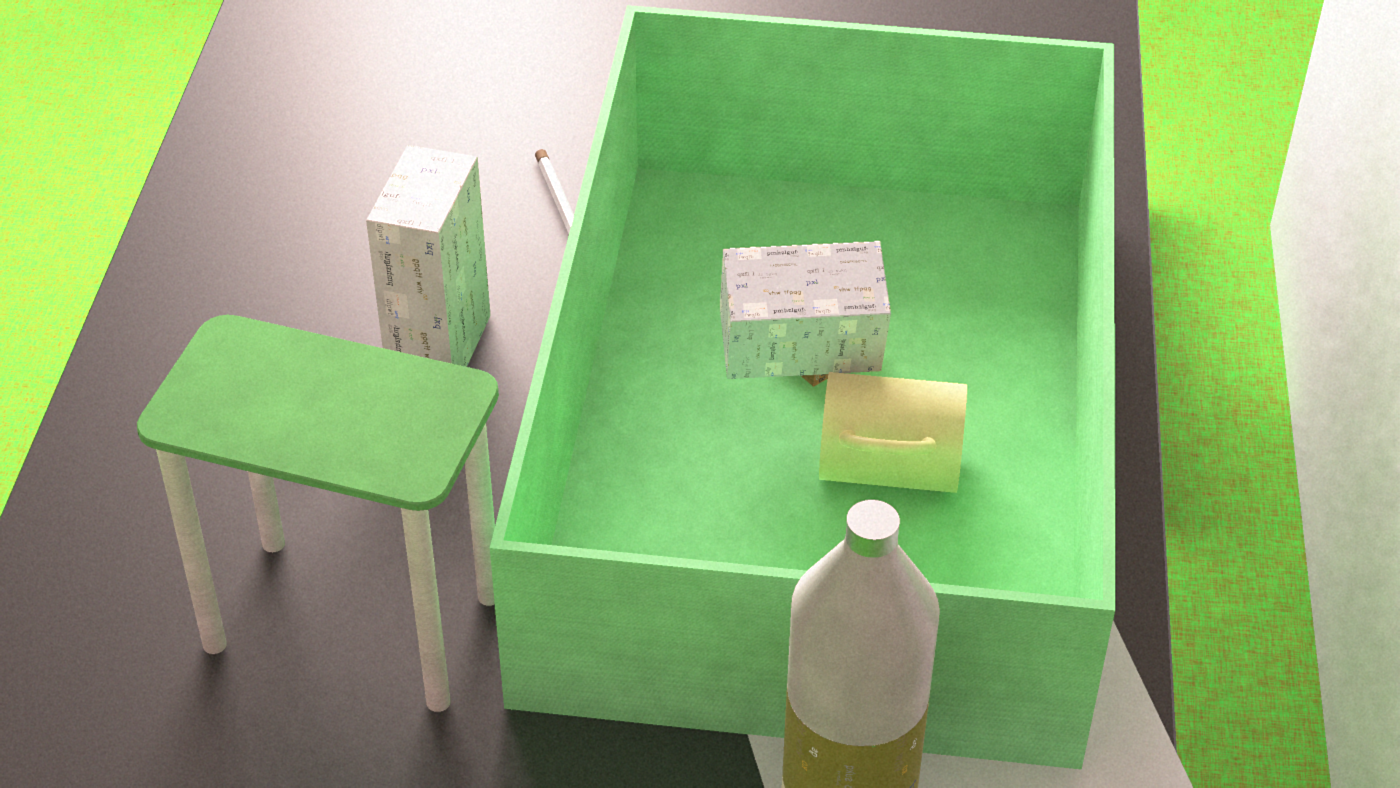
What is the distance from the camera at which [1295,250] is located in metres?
3.156

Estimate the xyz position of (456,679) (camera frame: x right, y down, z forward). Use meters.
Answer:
(-0.172, 0.201, 1.608)

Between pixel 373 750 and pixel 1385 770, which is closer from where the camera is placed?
pixel 373 750

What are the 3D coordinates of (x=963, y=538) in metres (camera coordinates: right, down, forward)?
(0.196, 0.108, 1.700)

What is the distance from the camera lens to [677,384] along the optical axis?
1.813 m

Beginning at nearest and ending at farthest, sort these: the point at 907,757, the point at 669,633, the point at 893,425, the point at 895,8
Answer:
1. the point at 907,757
2. the point at 669,633
3. the point at 893,425
4. the point at 895,8

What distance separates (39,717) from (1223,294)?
2.104 m

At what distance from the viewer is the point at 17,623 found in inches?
64.63

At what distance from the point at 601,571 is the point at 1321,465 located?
1629 mm

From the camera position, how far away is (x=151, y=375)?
1821 mm

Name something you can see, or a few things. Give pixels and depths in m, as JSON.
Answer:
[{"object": "mug", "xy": [893, 432], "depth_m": 1.680}]

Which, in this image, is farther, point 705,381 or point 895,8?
point 895,8

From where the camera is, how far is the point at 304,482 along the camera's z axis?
144.6cm

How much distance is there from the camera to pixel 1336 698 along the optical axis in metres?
2.675

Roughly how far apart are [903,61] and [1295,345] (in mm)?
1390

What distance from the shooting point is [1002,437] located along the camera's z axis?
5.819 ft

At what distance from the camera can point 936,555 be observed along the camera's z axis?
1.688 meters

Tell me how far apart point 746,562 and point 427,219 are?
34.8cm
